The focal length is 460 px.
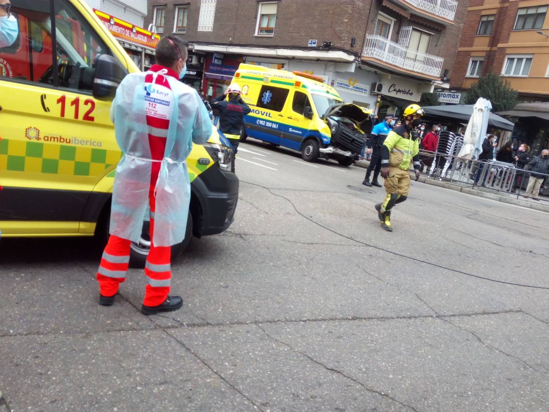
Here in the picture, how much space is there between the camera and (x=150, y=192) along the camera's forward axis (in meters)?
3.12

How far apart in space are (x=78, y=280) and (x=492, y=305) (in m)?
3.91

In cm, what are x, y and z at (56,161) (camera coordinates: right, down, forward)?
(-163, -33, 341)

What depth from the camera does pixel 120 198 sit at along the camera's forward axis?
3.09 metres

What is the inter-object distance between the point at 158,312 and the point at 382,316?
187 cm

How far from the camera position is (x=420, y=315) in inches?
161

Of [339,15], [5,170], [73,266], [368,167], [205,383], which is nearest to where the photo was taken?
[205,383]

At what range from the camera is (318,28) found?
74.3 feet

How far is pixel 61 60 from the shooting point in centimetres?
345

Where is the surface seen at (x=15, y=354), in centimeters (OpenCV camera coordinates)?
(-146, 84, 259)

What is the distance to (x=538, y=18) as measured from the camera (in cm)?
2739

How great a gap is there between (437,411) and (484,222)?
7.35 metres

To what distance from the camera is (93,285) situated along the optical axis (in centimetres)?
358

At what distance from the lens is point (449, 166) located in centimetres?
1544

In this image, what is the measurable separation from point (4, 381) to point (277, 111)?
550 inches

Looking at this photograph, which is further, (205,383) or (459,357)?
(459,357)

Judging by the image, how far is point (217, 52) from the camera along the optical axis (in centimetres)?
2783

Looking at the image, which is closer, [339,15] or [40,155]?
[40,155]

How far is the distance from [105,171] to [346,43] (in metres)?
20.3

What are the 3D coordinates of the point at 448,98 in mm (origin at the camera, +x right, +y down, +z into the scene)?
(10499, -6446, 27609)

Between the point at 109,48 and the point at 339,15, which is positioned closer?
the point at 109,48

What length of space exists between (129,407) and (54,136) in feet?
6.70

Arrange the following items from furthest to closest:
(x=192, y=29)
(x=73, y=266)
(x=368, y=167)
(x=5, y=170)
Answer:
(x=192, y=29) → (x=368, y=167) → (x=73, y=266) → (x=5, y=170)
